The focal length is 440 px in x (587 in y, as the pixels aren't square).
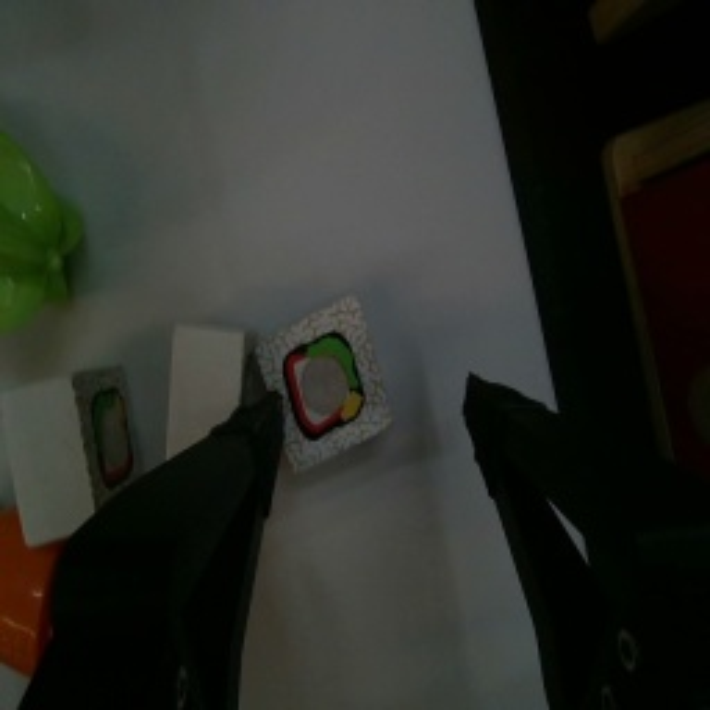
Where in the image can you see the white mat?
[331, 167]

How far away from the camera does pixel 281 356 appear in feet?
0.46

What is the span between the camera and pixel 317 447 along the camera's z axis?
5.65 inches

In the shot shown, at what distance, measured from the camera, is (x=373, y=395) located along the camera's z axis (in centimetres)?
14.4

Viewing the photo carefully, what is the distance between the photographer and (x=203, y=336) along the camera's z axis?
0.14m

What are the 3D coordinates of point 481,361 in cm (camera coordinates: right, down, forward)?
(5.1, 0.3, 17.9)

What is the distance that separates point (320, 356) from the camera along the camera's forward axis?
142 mm

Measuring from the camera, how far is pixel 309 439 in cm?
14.3

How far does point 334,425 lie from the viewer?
143 mm

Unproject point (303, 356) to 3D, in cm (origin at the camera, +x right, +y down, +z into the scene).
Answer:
(-1.7, 0.1, 14.2)

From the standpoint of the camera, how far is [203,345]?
14.4 cm
